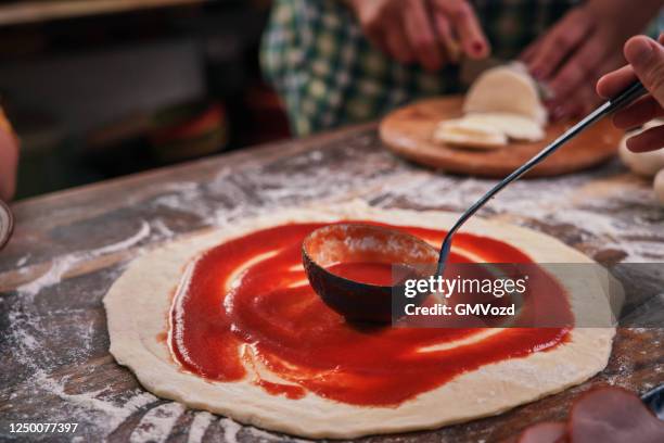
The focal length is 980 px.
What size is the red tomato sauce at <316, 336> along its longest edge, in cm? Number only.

26.2

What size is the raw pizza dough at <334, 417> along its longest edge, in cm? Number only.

31.4

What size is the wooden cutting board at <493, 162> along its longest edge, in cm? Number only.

22.7

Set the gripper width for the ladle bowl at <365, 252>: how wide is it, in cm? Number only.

9.3

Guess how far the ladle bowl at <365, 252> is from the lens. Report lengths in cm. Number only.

71.4

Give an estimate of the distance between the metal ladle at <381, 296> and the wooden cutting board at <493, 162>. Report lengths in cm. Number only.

32.4

